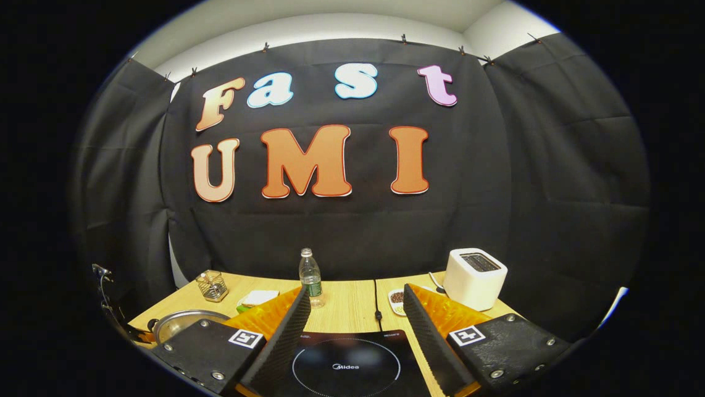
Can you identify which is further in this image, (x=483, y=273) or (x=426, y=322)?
(x=483, y=273)

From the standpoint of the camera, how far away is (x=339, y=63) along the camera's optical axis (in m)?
0.700

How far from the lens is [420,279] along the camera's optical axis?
2.049 ft

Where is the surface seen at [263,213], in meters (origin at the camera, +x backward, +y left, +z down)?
(-0.715, 0.349, 0.067)

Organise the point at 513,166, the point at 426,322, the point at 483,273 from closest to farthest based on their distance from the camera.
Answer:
the point at 426,322 < the point at 483,273 < the point at 513,166

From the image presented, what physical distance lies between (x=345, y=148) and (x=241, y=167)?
0.430 meters

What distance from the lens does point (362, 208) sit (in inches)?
28.05

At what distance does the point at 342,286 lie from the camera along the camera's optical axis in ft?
1.985

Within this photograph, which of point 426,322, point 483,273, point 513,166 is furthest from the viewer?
point 513,166

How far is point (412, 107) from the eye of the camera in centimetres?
70.5

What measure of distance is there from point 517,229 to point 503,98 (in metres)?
0.749

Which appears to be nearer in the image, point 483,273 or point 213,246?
point 483,273

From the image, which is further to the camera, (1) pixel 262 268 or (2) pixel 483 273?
(1) pixel 262 268

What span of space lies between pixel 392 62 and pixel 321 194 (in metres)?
0.765

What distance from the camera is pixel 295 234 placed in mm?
716

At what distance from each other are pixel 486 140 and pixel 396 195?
1.749 ft

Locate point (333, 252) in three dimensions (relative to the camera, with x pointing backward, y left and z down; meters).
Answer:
(-0.716, 0.074, 0.232)

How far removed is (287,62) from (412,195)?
0.905 m

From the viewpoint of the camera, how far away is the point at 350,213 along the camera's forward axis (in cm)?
71.3

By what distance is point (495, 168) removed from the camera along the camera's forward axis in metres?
0.714

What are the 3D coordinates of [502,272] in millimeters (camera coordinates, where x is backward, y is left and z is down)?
(-337, -355, 197)

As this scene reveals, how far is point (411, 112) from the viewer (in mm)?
706

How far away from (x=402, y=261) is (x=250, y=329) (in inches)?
28.50
